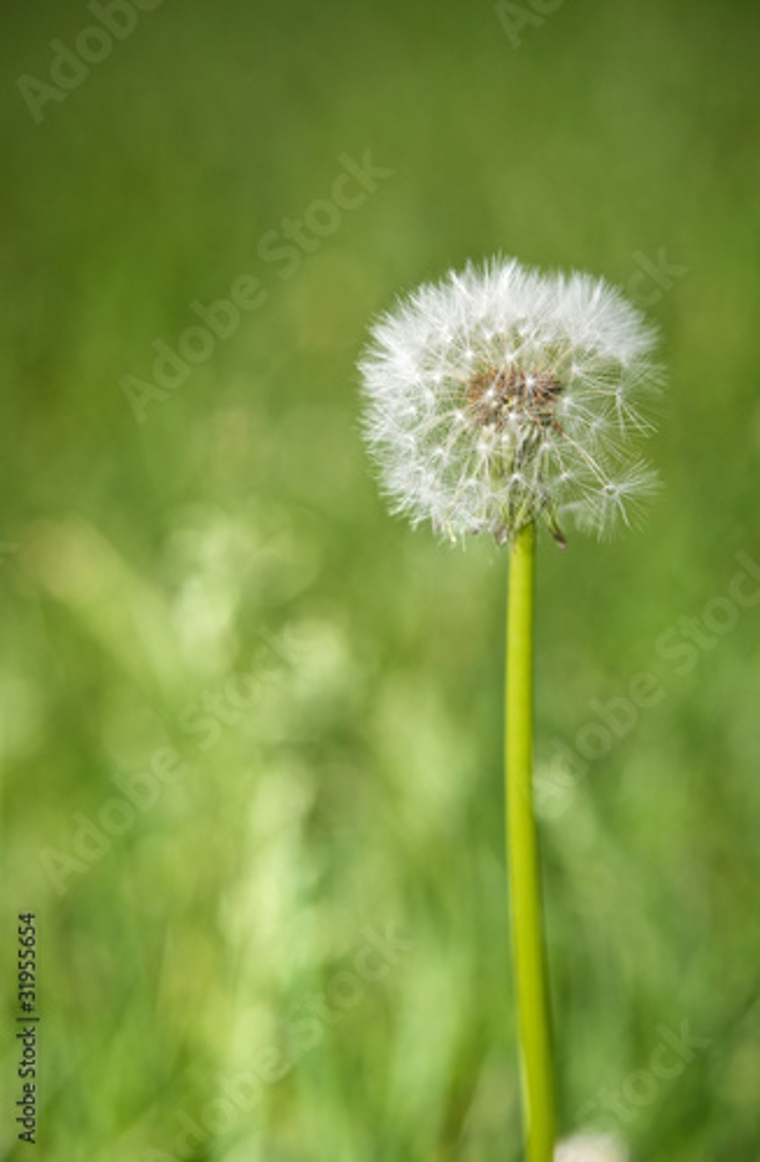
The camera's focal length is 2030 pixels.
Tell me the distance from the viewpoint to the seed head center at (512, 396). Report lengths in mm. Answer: 290 millimeters or so.
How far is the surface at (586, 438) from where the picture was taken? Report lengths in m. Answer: 0.309 meters, roughly.
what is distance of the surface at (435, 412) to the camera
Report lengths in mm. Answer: About 309 millimeters from the camera.
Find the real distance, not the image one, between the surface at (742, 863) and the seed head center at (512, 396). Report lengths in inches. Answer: It's about 7.0 inches.
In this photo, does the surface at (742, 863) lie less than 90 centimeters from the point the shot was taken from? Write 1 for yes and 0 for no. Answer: 1
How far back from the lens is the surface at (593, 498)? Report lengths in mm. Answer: The depth is 307 millimeters.
